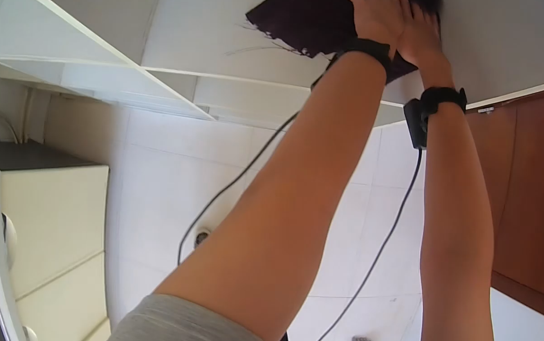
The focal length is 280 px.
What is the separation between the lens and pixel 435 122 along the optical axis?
28.5 cm

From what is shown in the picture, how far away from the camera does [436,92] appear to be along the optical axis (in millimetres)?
285

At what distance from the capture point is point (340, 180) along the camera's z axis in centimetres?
19.0

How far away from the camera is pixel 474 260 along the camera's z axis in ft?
0.632

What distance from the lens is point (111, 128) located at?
1.075 meters

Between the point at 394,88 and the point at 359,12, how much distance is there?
0.127 metres

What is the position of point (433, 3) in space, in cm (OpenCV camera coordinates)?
(28.7, -27.1, 35.5)

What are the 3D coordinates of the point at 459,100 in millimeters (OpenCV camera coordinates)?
(231, -75, 276)

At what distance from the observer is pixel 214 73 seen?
368 millimetres

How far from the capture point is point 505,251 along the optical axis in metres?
0.782

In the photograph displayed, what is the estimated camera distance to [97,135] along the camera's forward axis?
107.4cm

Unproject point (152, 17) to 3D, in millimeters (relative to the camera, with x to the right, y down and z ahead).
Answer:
(-190, -233, 358)

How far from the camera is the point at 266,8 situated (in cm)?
35.6
